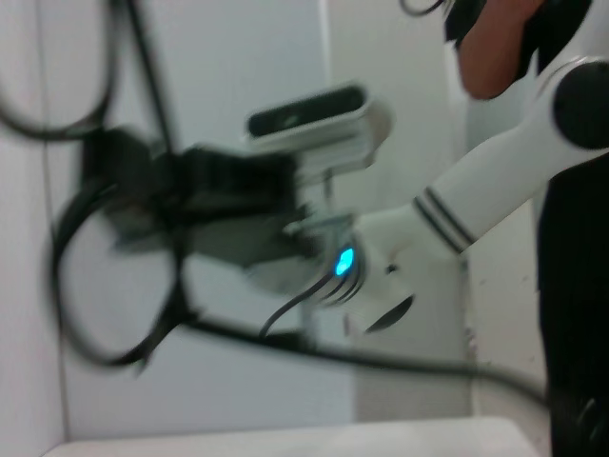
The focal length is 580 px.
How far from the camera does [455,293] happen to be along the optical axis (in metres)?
1.713

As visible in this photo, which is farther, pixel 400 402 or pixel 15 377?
pixel 400 402

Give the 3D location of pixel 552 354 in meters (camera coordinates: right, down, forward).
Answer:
(0.393, 0.191, 0.904)

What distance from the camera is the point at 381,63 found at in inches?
67.48

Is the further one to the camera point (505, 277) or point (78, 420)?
point (505, 277)

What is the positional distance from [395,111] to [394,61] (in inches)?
5.91

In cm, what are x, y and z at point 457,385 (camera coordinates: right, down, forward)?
(44.7, 43.3, 163.9)

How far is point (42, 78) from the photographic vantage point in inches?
30.61

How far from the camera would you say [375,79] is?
1708 millimetres

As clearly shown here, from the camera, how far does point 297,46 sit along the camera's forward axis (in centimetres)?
74.0

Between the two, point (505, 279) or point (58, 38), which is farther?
point (505, 279)

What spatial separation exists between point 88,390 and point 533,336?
4.342 ft

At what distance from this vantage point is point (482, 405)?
66.27 inches

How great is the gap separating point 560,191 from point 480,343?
0.954m

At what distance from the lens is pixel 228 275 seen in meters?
0.761

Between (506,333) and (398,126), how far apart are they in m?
0.687

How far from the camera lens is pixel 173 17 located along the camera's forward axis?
2.482ft

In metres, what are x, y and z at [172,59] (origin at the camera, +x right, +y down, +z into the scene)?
(-0.163, -0.223, 0.758)

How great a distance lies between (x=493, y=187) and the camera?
1.591ft

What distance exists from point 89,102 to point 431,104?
122.3cm

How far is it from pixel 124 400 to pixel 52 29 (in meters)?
0.501
